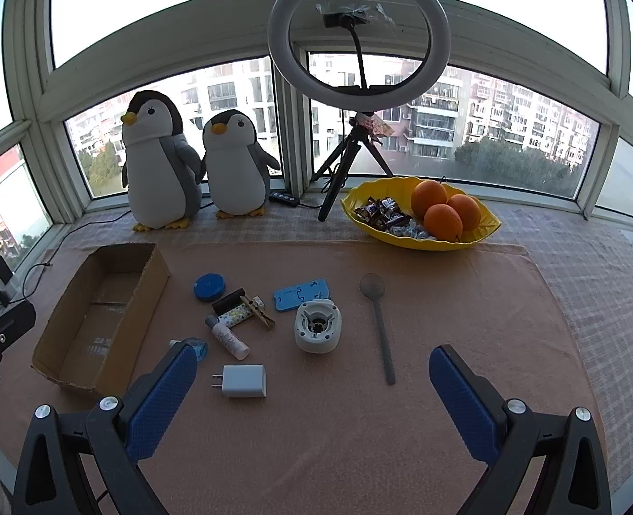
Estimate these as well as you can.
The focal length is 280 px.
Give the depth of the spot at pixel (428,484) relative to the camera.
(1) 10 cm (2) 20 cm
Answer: 2
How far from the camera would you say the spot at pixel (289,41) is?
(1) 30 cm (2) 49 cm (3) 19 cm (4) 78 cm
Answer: 1
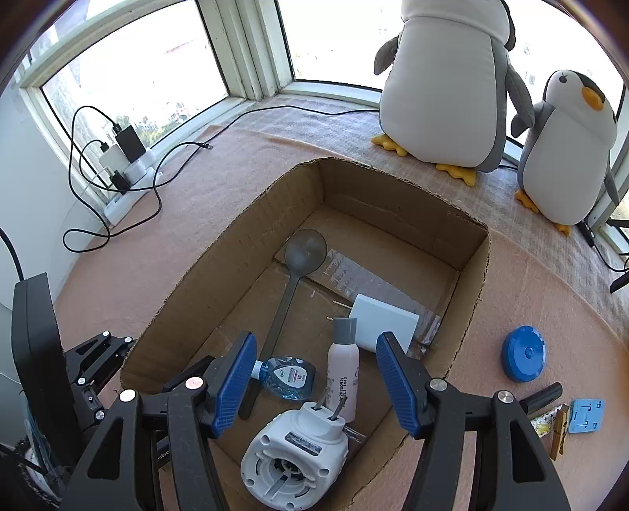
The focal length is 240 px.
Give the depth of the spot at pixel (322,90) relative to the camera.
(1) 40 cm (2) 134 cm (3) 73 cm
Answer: 1
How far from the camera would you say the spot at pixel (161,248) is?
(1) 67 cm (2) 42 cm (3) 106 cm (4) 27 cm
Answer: 4
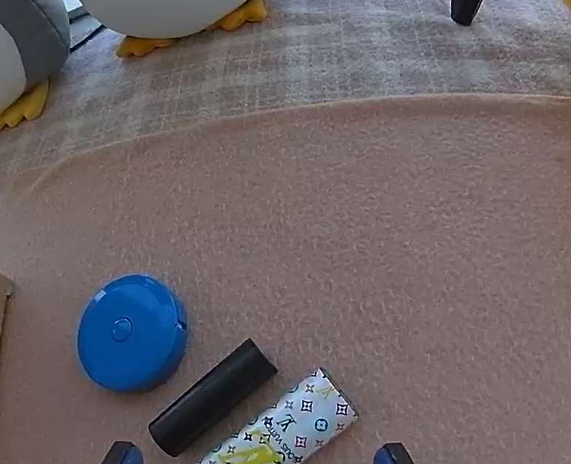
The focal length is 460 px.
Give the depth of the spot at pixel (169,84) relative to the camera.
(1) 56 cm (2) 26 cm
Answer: 2
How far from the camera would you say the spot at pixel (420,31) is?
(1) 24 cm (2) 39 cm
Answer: 1
